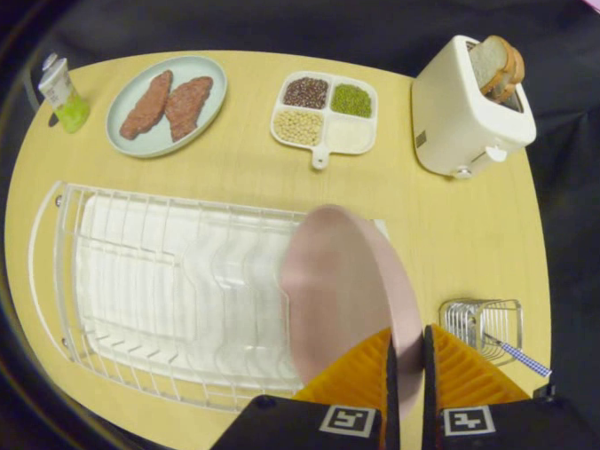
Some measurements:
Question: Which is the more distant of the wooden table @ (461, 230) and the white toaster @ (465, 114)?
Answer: the wooden table

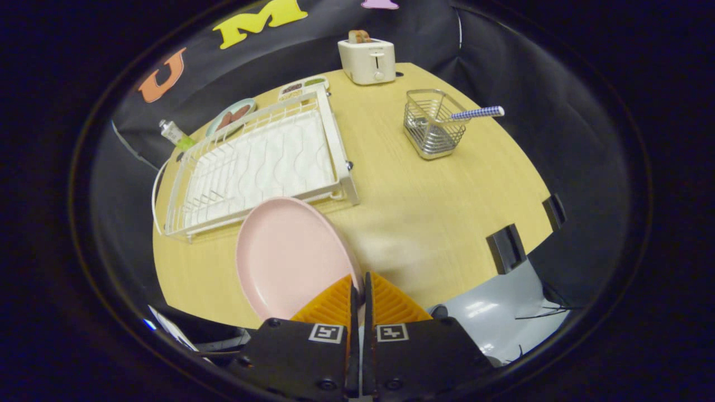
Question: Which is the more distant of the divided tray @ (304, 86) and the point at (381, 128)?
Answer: the divided tray @ (304, 86)

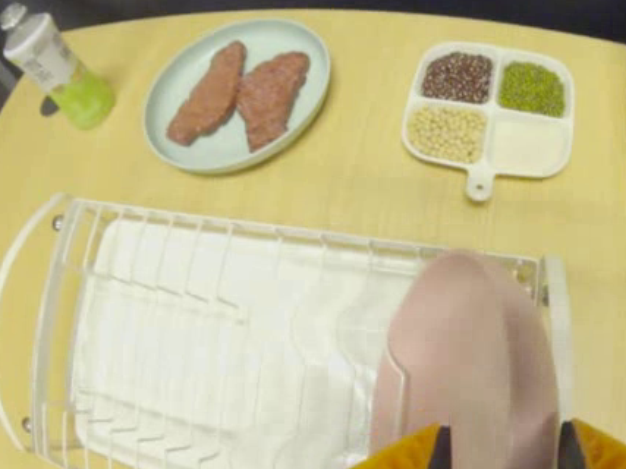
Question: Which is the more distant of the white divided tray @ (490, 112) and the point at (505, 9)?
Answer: the point at (505, 9)

